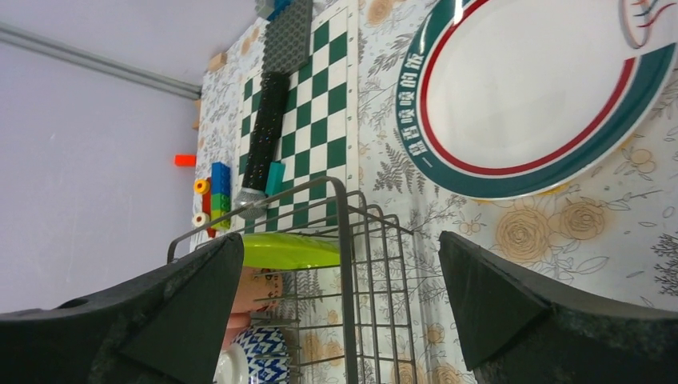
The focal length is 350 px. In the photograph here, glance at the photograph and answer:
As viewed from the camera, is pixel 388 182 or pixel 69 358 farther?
pixel 388 182

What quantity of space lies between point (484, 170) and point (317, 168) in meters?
0.245

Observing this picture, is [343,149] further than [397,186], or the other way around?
[343,149]

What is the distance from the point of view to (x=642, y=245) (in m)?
0.211

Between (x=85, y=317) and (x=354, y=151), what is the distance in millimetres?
369

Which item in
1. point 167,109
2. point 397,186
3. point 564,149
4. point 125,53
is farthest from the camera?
point 167,109

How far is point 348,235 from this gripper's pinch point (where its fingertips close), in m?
0.101

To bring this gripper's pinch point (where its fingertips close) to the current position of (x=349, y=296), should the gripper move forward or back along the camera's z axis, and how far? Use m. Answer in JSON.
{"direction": "forward", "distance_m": 0.088}

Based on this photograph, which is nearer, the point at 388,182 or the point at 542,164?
the point at 542,164

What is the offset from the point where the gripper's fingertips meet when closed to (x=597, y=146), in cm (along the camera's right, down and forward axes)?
(15.7, -4.8, 6.0)

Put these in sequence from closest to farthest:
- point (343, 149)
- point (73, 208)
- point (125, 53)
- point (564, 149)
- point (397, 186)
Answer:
point (564, 149) < point (397, 186) < point (343, 149) < point (73, 208) < point (125, 53)

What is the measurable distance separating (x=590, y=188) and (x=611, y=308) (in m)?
0.208

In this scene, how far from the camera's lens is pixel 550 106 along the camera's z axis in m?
0.246

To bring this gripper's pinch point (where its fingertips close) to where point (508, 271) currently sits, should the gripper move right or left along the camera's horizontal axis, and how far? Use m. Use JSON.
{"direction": "right", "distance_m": 0.047}

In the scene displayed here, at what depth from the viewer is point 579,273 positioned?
23.3 centimetres

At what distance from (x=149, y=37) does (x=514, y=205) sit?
2.637 feet

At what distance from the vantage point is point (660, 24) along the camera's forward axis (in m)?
0.196

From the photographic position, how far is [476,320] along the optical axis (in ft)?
0.356

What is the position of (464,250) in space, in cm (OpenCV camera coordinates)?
(4.2, 1.9, 11.9)

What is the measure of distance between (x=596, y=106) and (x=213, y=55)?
2.627 ft

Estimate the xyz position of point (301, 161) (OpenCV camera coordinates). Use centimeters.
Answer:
(-5.8, -5.0, 49.6)

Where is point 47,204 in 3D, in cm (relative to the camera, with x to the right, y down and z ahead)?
(-61.0, 1.8, 70.7)

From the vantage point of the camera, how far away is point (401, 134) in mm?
321

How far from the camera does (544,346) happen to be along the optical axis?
0.236 feet

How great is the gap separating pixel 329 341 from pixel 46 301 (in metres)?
0.639

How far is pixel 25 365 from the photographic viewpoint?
0.052 m

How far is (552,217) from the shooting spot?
0.250 meters
